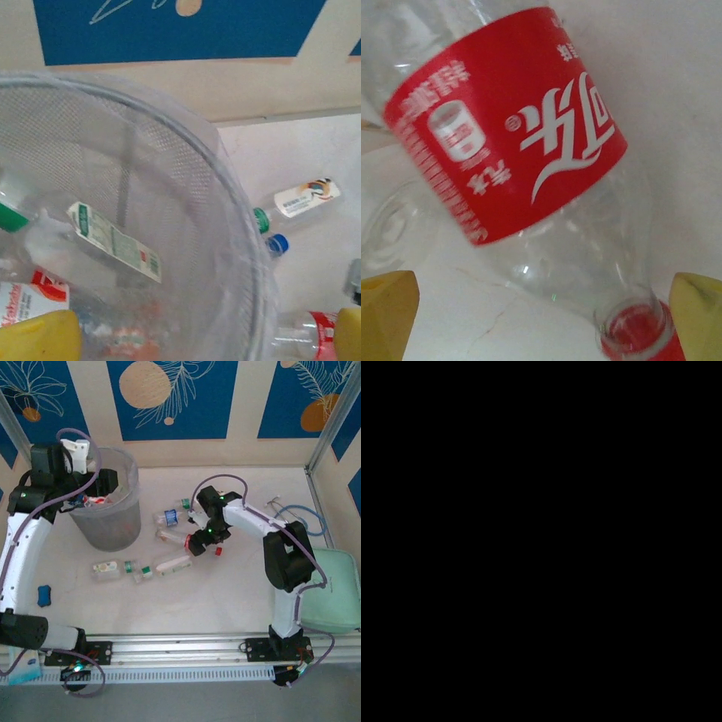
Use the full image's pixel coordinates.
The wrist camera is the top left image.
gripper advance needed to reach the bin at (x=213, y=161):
14.3 centimetres
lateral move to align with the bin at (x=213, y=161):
right: 0.6 centimetres
